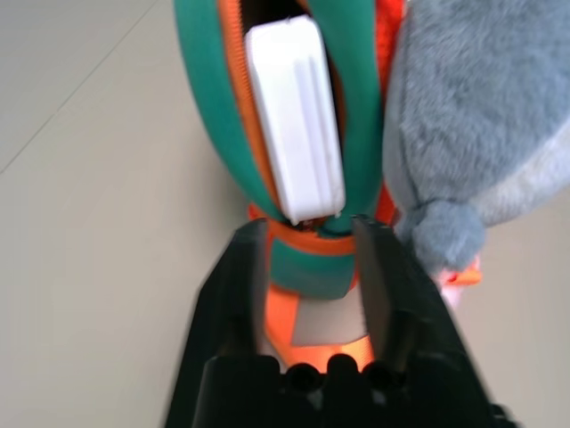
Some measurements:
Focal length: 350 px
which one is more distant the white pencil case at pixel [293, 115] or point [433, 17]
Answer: The more distant is the white pencil case at pixel [293, 115].
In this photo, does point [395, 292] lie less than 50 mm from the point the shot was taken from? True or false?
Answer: false
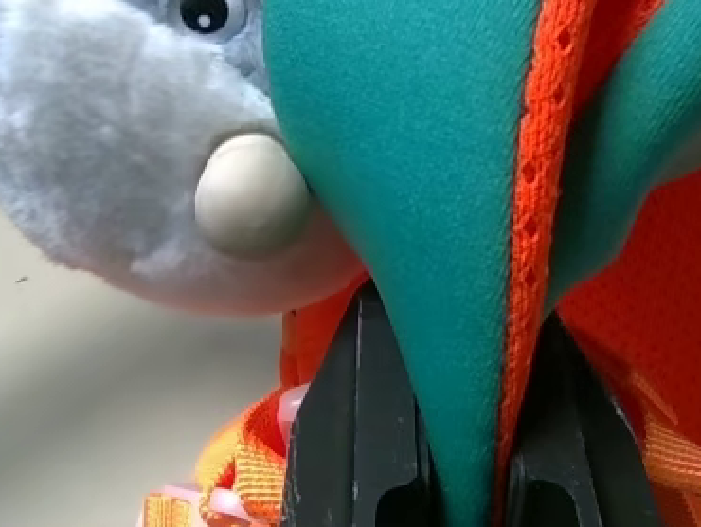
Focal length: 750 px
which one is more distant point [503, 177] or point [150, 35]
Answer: The more distant is point [150, 35].
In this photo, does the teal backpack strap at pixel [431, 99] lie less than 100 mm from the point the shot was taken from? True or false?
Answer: true
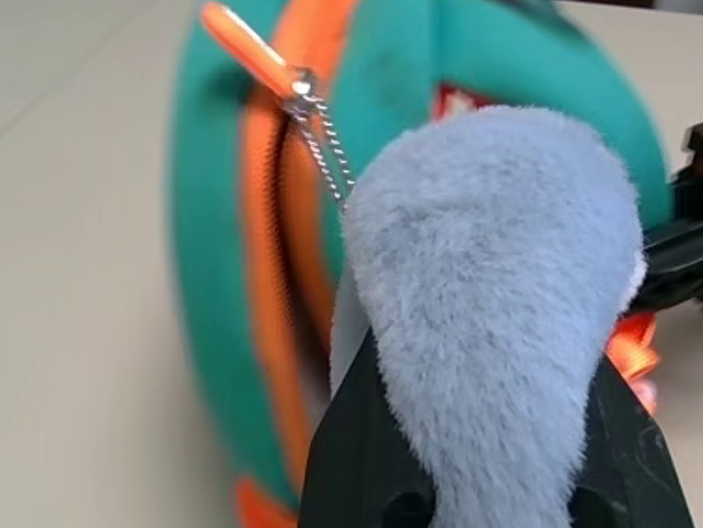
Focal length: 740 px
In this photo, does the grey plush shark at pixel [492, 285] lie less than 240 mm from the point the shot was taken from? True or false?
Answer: true
